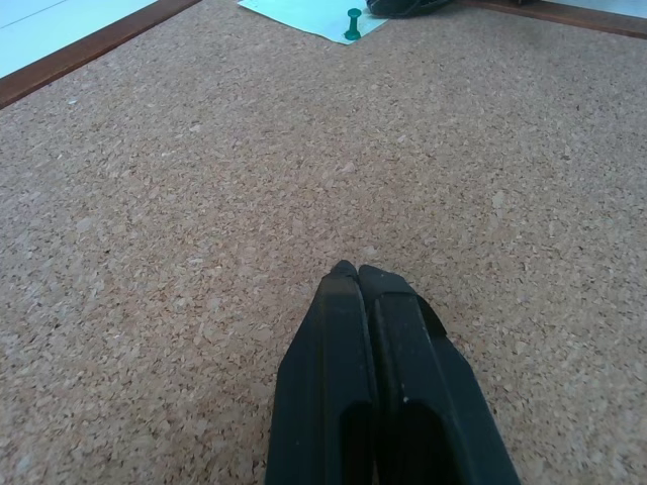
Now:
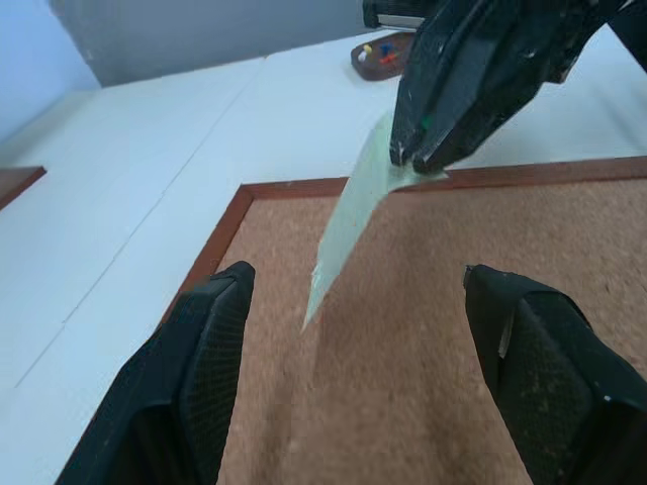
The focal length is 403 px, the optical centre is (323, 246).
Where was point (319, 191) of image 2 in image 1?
out of view
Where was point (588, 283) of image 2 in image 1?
[565, 102]
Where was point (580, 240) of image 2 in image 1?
[578, 73]
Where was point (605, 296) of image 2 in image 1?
[575, 115]
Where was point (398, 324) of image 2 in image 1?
[353, 80]
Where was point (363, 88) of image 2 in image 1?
out of view
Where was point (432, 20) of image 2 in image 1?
out of view
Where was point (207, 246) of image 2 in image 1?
out of view
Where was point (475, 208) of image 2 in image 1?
[486, 25]
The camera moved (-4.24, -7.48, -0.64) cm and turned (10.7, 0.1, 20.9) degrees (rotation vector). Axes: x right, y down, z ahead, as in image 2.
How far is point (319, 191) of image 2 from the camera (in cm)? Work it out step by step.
In image 1: out of view, so can't triangulate
Depth by eye ~ 27.7 cm
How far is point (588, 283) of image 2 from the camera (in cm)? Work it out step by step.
In image 1: (565, 102)
Lens distortion: small
Corrected for the turn = (565, 102) rotated by (-10.7, -0.1, -20.9) degrees = (499, 111)
Parallax in y = 111 - 283 = -172 px
Pixels from centre = 111 - 246 = -135 px
Depth = (focal length * move down - pixels from centre * move ahead) / parallax = (403 * (-7.48) - (-135) * (-0.64)) / (-172) = (-3014.44 - 86.4) / (-172) = -3100.84 / (-172) = 18.0 cm
